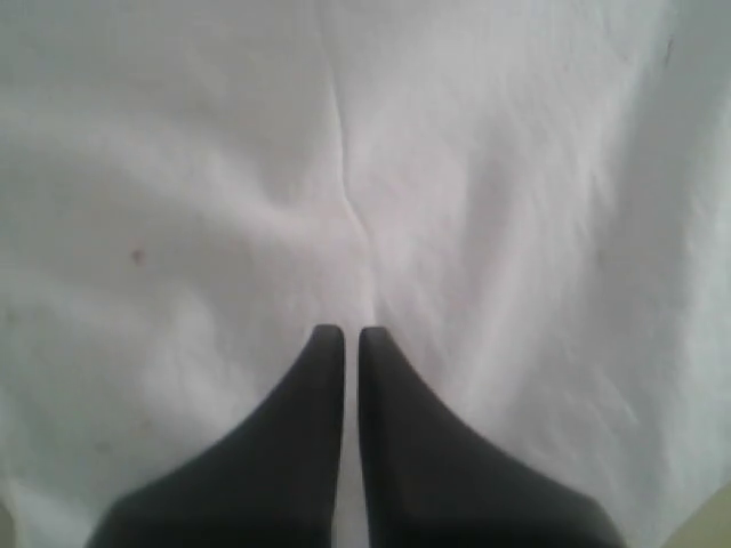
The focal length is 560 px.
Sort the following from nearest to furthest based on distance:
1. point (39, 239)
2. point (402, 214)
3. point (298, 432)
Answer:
point (298, 432) < point (39, 239) < point (402, 214)

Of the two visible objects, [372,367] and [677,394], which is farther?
[677,394]

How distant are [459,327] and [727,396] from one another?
0.131 meters

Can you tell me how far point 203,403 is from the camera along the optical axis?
153 mm

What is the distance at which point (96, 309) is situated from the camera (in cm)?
14.5

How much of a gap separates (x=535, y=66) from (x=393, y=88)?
6.1 cm

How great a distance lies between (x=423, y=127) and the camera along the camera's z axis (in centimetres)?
19.0

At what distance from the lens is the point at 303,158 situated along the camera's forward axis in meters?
0.172

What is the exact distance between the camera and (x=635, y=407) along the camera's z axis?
213 millimetres

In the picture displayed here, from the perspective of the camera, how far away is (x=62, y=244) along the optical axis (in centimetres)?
14.4

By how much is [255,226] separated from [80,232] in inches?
1.77

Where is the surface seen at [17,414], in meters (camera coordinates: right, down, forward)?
(-0.083, 0.040, 0.137)

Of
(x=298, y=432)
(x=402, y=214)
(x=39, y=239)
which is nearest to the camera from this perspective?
(x=298, y=432)

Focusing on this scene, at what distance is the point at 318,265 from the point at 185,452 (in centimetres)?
6.2

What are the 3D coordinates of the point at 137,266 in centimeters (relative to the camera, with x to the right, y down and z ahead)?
(-6.0, 0.5, 15.0)

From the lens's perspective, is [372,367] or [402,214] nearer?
[372,367]

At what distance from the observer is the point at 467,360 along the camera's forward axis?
18.7 centimetres

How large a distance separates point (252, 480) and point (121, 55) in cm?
13.0

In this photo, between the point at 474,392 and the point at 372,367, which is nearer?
the point at 372,367

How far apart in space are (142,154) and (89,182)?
0.015 meters

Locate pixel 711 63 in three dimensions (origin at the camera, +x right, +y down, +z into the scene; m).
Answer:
(0.154, -0.082, 0.252)

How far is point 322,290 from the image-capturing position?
6.67 inches

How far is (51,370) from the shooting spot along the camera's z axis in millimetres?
140
